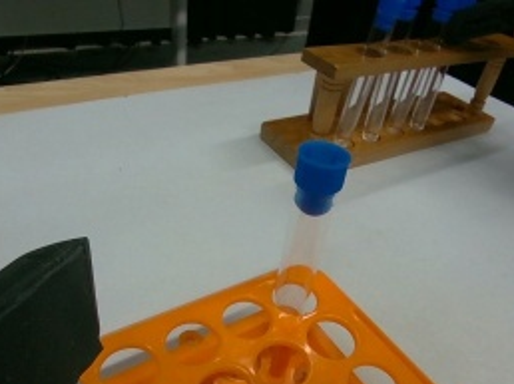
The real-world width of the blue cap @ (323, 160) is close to 0.015 metres.
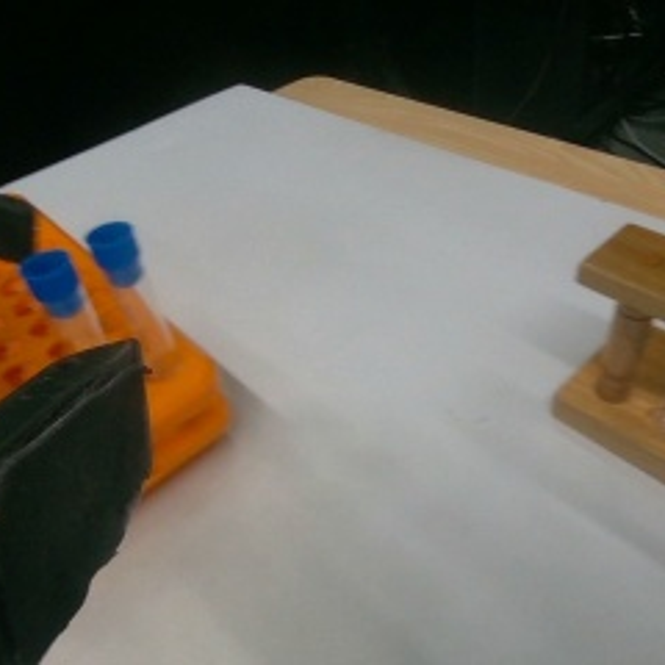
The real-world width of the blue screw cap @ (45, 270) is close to 0.014 metres.
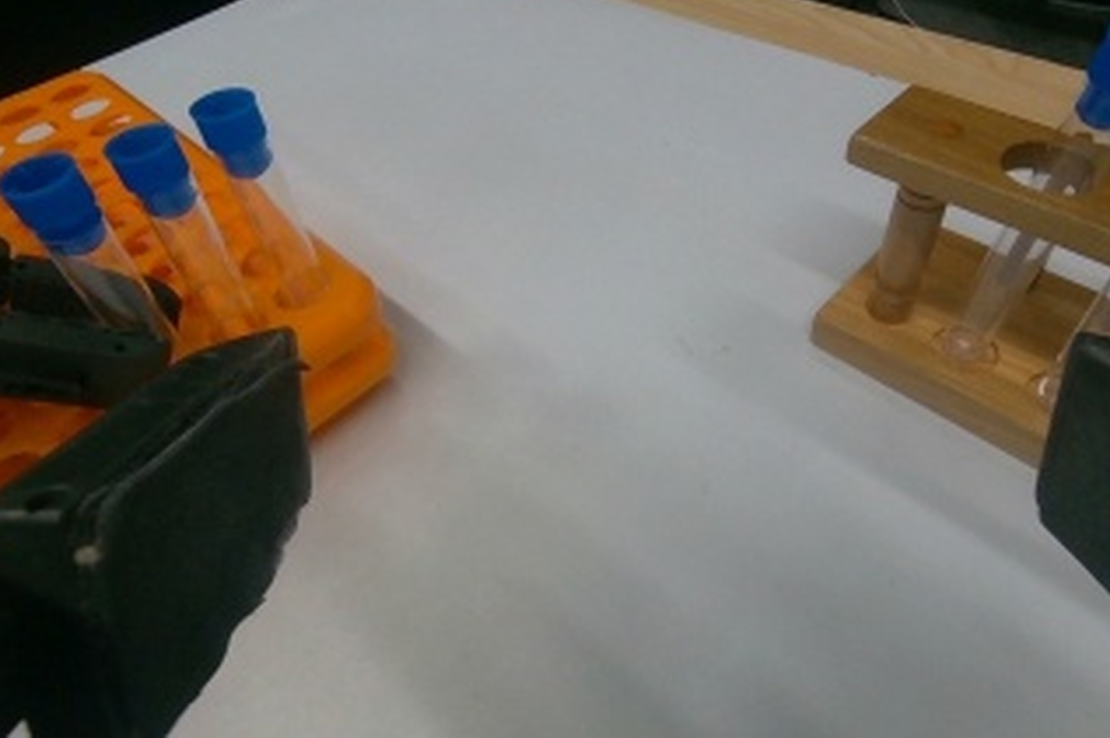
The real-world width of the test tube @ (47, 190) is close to 0.014 metres.
